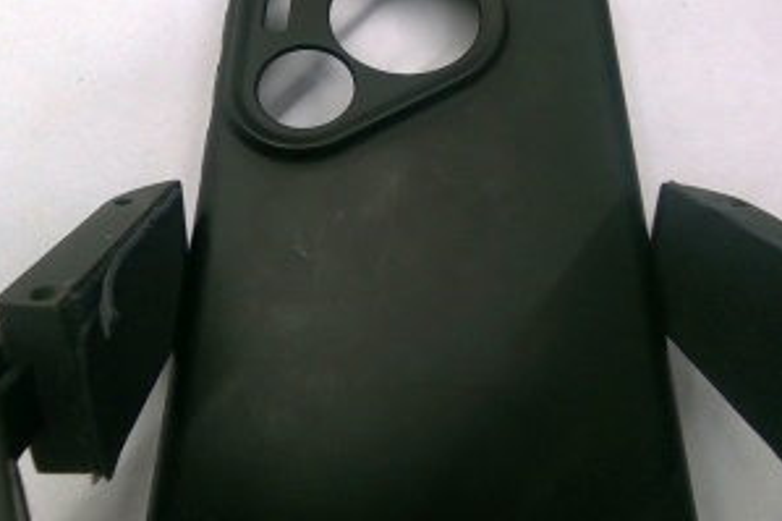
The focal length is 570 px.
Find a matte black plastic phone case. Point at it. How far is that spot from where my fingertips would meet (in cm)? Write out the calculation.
Where the fingertips would meet: pixel (409, 217), depth ≈ 11.2 cm
Matte black plastic phone case: pixel (422, 344), depth ≈ 8.0 cm
Ahead = object depth - fingertip depth = 8.0 - 11.2 = -3.2 cm
Right of the fingertips ≈ -0.1 cm
Down from the fingertips ≈ 1.7 cm
Total distance = √(ahead² + right² + down²) = √((-3.2)² + (-0.1)² + 1.7²) = 3.6 cm
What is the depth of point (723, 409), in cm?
8.9
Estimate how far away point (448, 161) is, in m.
0.091
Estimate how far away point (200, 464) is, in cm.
7.5
